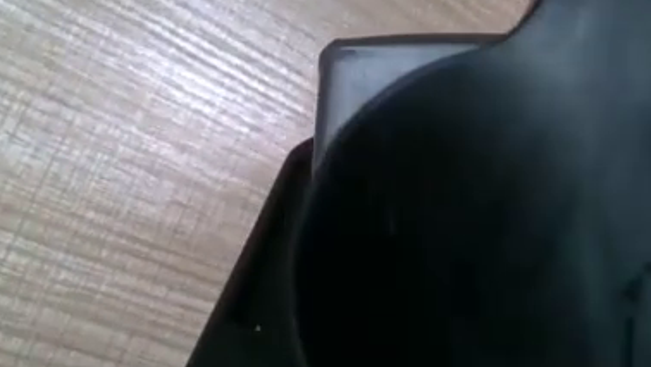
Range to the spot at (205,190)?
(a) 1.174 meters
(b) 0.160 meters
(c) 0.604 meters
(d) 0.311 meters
b

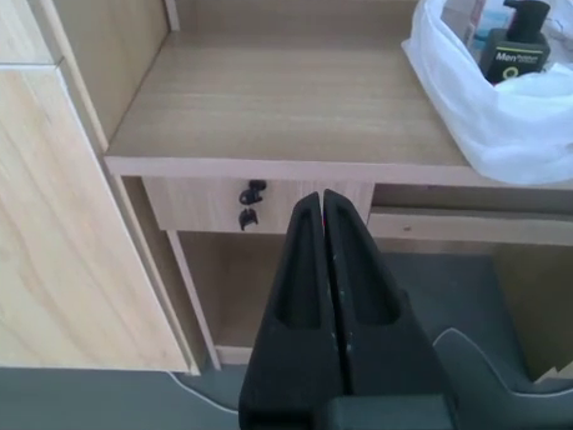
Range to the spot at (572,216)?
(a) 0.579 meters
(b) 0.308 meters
a

